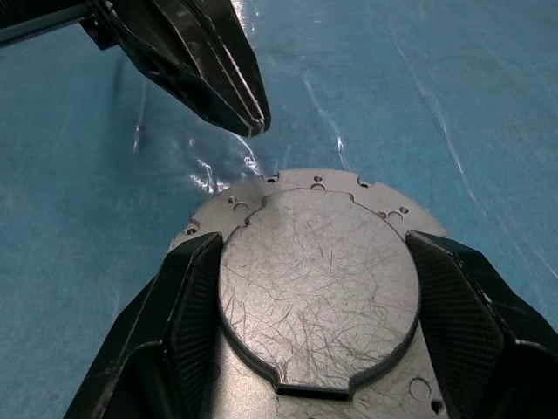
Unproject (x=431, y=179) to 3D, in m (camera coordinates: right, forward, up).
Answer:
(0.076, 0.168, 0.016)

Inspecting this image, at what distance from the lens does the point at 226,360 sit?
3.16 inches

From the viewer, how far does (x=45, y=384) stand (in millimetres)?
115

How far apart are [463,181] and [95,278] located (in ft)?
0.564

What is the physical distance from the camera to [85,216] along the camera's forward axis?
0.510ft

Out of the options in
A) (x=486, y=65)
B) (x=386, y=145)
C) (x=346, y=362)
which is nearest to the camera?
(x=346, y=362)

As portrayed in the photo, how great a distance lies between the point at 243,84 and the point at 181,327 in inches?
2.41

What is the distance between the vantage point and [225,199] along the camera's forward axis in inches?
4.42

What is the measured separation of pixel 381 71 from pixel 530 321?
195 millimetres

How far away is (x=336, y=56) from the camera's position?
0.231 m

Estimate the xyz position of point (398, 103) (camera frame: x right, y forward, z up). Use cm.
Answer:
(7.2, 20.2, 6.4)

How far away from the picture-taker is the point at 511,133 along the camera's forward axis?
0.187 meters

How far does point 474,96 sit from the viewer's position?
20.7 centimetres

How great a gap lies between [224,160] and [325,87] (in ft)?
0.273

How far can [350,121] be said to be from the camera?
19.2 cm

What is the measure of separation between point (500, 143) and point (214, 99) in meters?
0.165

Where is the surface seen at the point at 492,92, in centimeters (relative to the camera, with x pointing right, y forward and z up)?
(13.2, 20.9, 7.3)

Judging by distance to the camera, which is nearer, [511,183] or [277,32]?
[511,183]

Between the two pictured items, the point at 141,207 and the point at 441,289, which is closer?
the point at 441,289

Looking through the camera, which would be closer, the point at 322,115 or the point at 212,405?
the point at 212,405

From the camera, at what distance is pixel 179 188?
6.46 inches

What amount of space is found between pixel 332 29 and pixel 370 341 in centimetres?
24.1

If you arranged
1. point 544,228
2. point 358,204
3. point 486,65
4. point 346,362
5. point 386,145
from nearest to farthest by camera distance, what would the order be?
1. point 346,362
2. point 358,204
3. point 544,228
4. point 386,145
5. point 486,65
